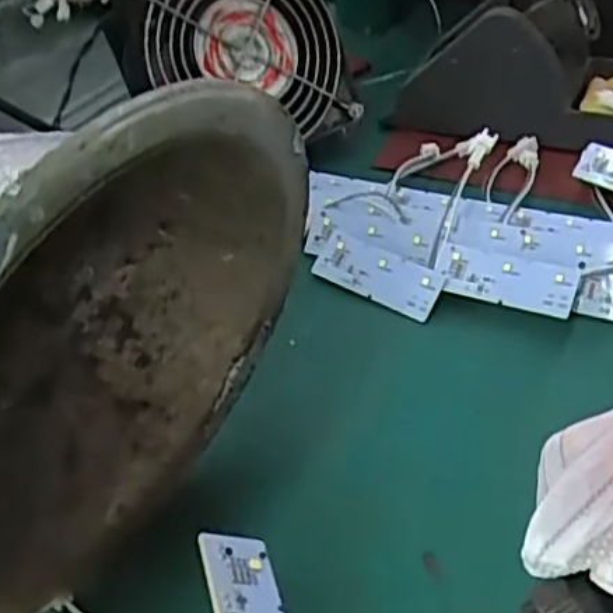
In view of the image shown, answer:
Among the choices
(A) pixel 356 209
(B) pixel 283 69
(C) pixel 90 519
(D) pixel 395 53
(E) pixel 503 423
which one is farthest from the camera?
(D) pixel 395 53

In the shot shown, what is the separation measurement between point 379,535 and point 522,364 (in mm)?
100

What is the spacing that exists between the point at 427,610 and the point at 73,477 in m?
0.129

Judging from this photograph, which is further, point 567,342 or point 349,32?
point 349,32

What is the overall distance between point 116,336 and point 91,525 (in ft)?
0.218

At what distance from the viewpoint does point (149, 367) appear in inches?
12.34

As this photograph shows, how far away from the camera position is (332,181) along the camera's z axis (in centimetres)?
45.9

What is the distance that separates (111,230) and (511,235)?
19.9 centimetres

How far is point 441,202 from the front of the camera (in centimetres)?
43.4

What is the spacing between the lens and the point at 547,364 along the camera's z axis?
0.347 metres

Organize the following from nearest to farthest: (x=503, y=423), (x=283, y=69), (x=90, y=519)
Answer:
(x=90, y=519) < (x=503, y=423) < (x=283, y=69)

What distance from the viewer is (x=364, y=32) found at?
665mm

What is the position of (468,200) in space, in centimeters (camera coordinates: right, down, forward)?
(8.5, -5.5, 43.2)

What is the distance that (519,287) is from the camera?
1.209 ft

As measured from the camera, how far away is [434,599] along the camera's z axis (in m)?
0.277

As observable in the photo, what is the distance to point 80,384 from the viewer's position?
0.307 meters

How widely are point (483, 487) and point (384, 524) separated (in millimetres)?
38

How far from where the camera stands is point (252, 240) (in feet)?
0.949

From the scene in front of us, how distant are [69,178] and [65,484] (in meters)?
0.150

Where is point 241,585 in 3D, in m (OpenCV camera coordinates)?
(-0.018, 0.077, 0.234)

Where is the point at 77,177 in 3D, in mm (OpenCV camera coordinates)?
(-48, -27, 177)

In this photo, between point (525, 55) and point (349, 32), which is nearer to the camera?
point (525, 55)
